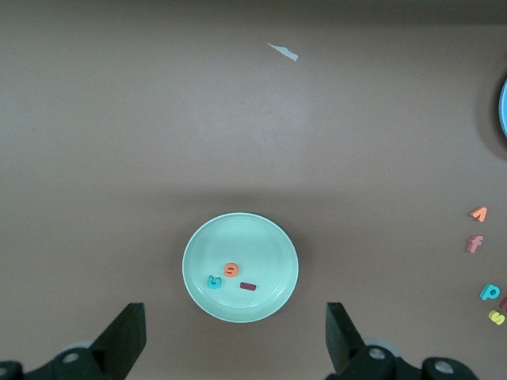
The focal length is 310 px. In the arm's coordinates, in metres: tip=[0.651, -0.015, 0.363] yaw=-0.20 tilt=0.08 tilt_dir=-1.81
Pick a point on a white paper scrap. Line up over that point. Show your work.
White paper scrap: at (283, 51)
Going straight down, the gripper lands at: (250, 193)
Error right in the image ≈ 0.060 m
Error up in the image ≈ 0.233 m
Image right, in the arm's axes = (cos(yaw), sin(yaw)) = (cos(-0.20), sin(-0.20)) = (0.980, -0.199)
Image up, in the arm's axes = (-sin(yaw), cos(yaw)) = (0.199, 0.980)
Move = error right × image right + error up × image up = 0.060 × (0.980, -0.199) + 0.233 × (0.199, 0.980) = (0.105, 0.216) m
Goal = tip + move = (0.651, -0.015) + (0.105, 0.216) = (0.756, 0.201) m
Length of the move = √(0.105² + 0.216²) = 0.240 m
Lined up before moving (within 0.02 m)? 0.240 ≥ 0.02, so no
